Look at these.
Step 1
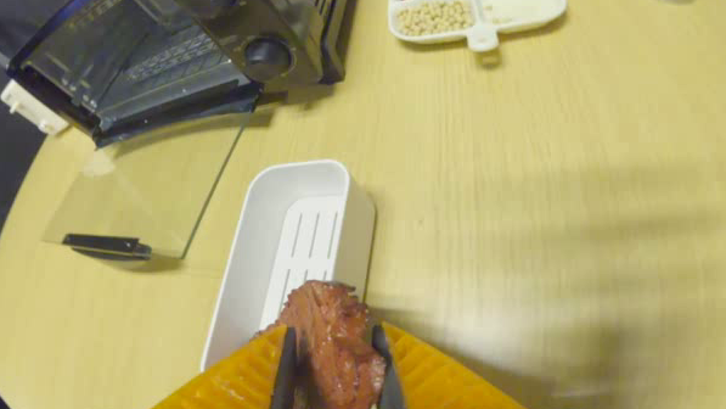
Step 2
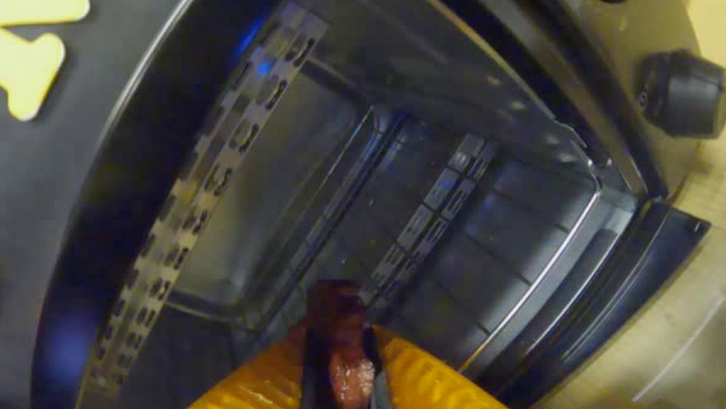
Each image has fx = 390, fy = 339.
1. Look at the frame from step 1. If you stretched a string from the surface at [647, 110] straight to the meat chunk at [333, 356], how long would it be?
Around 24.5 centimetres, point to point.
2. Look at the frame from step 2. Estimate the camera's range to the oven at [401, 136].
It's 26.3 centimetres away.
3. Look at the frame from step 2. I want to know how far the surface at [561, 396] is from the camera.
It's roughly 14.4 centimetres from the lens.
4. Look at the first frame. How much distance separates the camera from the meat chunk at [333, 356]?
12.0 centimetres or so.
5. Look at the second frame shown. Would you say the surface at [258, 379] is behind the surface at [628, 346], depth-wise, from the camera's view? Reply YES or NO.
NO
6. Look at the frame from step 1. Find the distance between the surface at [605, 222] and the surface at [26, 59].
Approximately 52.2 centimetres.
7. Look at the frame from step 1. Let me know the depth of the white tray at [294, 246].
Estimated at 24.8 centimetres.
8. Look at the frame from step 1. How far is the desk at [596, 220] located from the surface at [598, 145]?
Around 5.7 centimetres, point to point.
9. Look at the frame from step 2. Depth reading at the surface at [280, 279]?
Approximately 29.0 centimetres.
